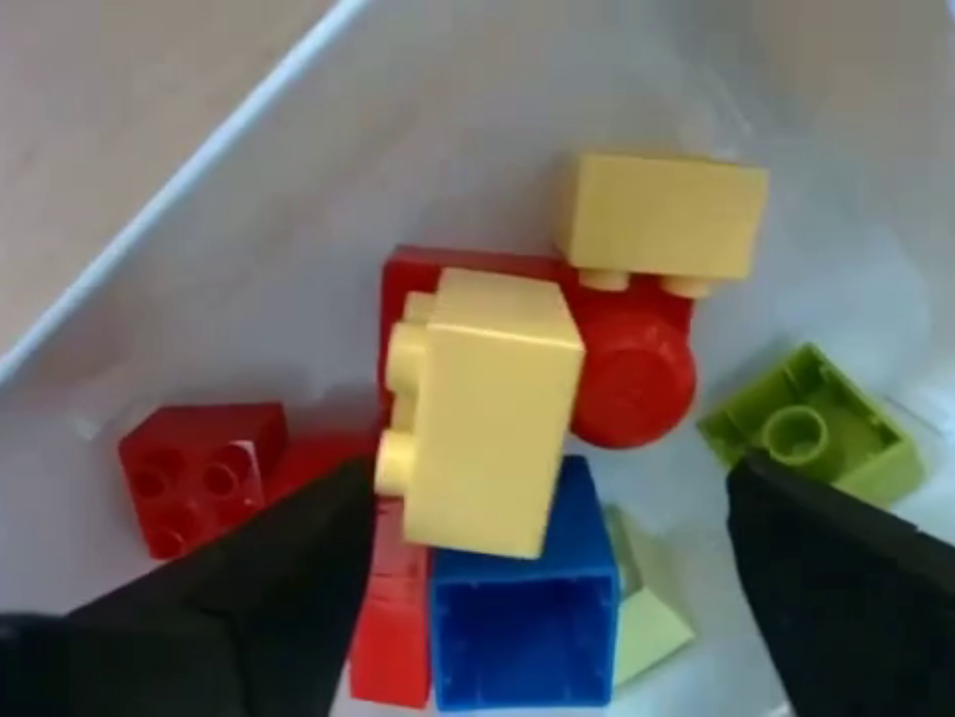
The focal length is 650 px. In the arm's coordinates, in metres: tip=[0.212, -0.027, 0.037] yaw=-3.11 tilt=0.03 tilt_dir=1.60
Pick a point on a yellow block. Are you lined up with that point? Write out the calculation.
Yellow block: at (480, 415)
Where the gripper would land: (548, 476)
Gap right in the picture ≈ -0.011 m
Gap up in the picture ≈ 0.019 m
Picture right, in the arm's axes = (cos(yaw), sin(yaw)) = (cos(-3.11), sin(-3.11)) = (-1.000, -0.032)
Picture up, in the arm's axes = (-sin(yaw), cos(yaw)) = (0.032, -1.000)
Move = gap right × picture right + gap up × picture up = -0.011 × (-1.000, -0.032) + 0.019 × (0.032, -1.000) = (0.012, -0.019) m
Target = tip + move = (0.212, -0.027) + (0.012, -0.019) = (0.224, -0.046) m
Length of the move = √(0.012² + (-0.019)²) = 0.022 m
Lined up (within 0.02 m)? 0.022 ≥ 0.02, so no
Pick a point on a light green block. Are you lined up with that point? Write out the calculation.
Light green block: at (816, 423)
Where the gripper would land: (548, 476)
Gap right in the picture ≈ 0.057 m
Gap up in the picture ≈ -0.002 m
Picture right, in the arm's axes = (cos(yaw), sin(yaw)) = (cos(-3.11), sin(-3.11)) = (-1.000, -0.032)
Picture up, in the arm's axes = (-sin(yaw), cos(yaw)) = (0.032, -1.000)
Move = gap right × picture right + gap up × picture up = 0.057 × (-1.000, -0.032) + (-0.002) × (0.032, -1.000) = (-0.057, 0.000) m
Target = tip + move = (0.212, -0.027) + (-0.057, 0.000) = (0.155, -0.027) m
Length of the move = √((-0.057)² + 0.000²) = 0.057 m
Lined up (within 0.02 m)? 0.057 ≥ 0.02, so no
